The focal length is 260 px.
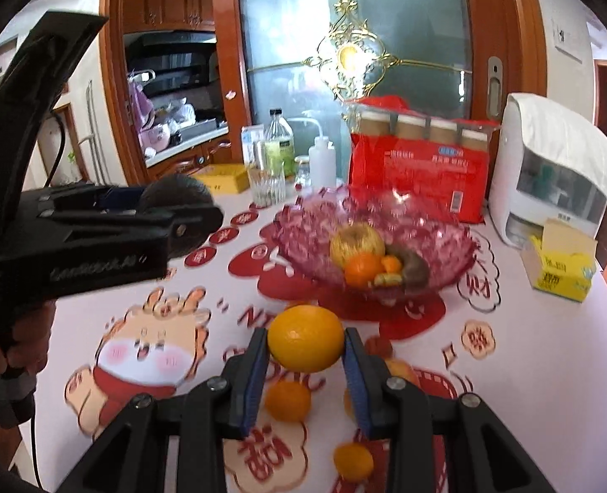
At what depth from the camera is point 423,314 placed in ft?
0.930

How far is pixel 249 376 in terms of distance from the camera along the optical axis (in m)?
0.081

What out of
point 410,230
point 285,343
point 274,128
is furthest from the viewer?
point 274,128

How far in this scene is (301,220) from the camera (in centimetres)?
38.6

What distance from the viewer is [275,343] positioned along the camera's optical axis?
106 millimetres

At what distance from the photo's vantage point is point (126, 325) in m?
0.293

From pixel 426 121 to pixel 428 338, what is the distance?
379mm

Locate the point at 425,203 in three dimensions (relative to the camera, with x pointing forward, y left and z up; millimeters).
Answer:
(392, -202, 74)

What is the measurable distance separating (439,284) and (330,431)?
177 millimetres

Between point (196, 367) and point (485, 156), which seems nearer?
point (196, 367)

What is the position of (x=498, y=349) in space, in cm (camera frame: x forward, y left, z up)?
(22.2, -23.4, -11.8)

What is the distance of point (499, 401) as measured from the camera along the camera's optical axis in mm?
171

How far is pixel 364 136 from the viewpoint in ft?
1.379

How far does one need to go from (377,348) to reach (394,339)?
0.148 ft

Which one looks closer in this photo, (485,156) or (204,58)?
(485,156)

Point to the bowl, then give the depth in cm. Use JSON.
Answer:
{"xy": [451, 247], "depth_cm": 31.5}

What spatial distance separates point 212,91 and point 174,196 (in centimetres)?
244.7

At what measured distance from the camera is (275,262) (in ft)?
1.278
